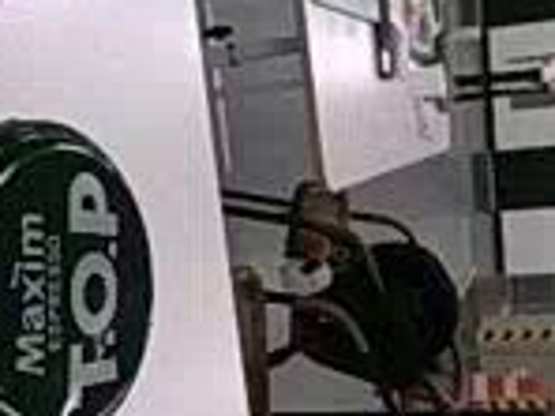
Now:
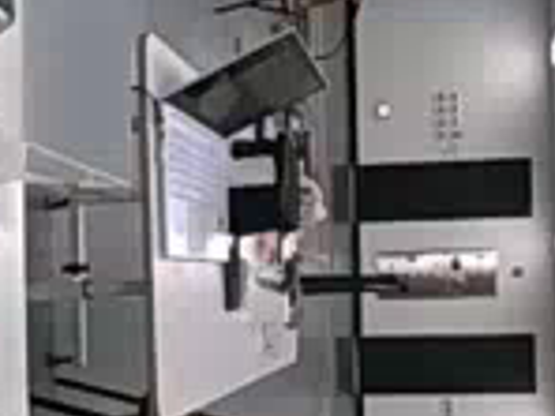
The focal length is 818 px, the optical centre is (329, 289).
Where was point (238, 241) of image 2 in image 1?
[386, 2]
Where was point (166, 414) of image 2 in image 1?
[334, 179]
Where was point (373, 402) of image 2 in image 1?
[511, 218]
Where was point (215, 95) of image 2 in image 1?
out of view
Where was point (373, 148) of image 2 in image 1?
out of view
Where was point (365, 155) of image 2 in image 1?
out of view
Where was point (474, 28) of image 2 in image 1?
out of view
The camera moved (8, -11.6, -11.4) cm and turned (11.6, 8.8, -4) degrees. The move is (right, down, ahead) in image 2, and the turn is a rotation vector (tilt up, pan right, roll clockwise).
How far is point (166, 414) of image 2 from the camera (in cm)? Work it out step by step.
In image 1: (334, 179)
Lens distortion: small
With the camera's turn undone = (334, 179) rotated by (-11.6, -8.8, 4) degrees = (209, 341)
Disparity in y = 341 − 414 = -73 px
Pixels from centre = 341 − 289 = 52 px
Depth = (focal length × move down − pixels from centre × move ahead) / disparity = (818 × (-11.6) − 52 × (-11.4)) / (-73) = (-9488.8 − (-592.8)) / (-73) = -8896 / (-73) = 121.9 cm
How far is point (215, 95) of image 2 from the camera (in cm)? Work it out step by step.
In image 1: out of view, so can't triangulate
Depth ≈ 132.7 cm
